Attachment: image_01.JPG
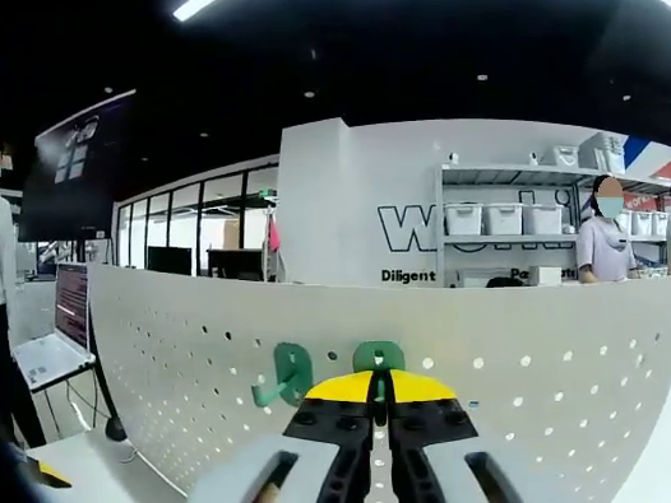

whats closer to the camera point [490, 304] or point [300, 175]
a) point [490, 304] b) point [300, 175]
a

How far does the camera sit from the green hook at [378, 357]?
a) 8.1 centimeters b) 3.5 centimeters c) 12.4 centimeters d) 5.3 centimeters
c

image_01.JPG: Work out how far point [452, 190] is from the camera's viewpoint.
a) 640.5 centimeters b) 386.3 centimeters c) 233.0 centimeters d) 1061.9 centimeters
c

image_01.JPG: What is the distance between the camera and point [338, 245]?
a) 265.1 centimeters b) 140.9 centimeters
a

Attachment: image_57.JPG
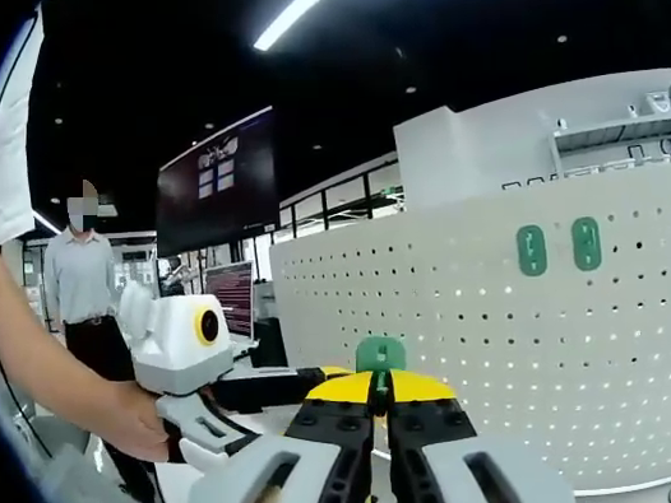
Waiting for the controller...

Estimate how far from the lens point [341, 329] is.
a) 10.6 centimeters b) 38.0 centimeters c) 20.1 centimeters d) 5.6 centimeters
b

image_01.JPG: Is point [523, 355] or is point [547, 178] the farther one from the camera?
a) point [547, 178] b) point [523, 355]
a

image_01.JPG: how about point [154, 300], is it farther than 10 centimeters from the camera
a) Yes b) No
a

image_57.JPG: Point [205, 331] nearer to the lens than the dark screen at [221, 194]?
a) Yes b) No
a

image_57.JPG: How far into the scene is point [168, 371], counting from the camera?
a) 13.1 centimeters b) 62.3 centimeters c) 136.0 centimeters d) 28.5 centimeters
a

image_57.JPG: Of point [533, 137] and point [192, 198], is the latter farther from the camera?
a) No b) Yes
a

